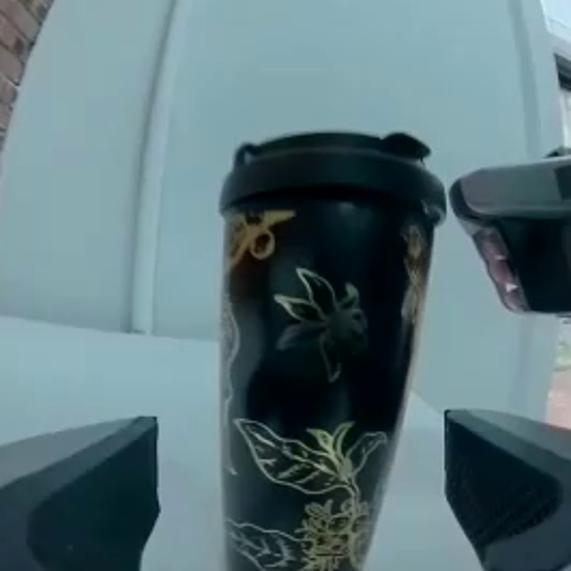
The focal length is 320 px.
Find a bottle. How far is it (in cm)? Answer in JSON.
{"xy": [325, 363], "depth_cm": 9.2}
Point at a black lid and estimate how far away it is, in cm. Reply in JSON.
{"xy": [329, 164], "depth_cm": 8.7}
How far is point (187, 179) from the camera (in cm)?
61.5
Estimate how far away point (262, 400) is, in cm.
9.6
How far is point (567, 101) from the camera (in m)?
1.087
